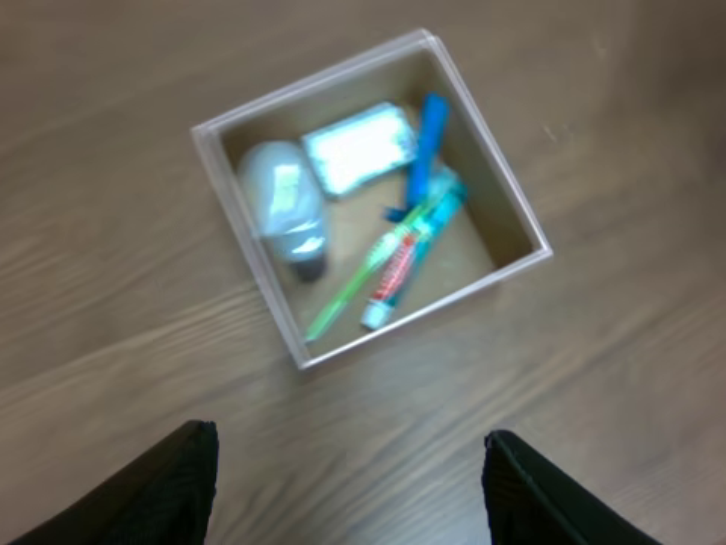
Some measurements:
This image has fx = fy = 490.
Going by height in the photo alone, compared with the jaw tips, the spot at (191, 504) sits lower.
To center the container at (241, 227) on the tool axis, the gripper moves 3.0 inches left and 2.1 inches down.
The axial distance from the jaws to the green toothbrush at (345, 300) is 12.3 inches.
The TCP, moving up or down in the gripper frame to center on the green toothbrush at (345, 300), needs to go 5.6 inches down.
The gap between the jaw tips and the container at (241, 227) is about 10.8 inches.
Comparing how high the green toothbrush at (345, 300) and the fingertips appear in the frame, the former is higher.
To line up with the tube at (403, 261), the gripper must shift right.
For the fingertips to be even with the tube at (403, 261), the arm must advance 12.3 inches.
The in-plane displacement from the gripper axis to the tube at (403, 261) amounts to 1.9 inches right and 4.1 inches down.
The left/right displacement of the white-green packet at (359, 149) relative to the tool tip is 0.4 inches right.
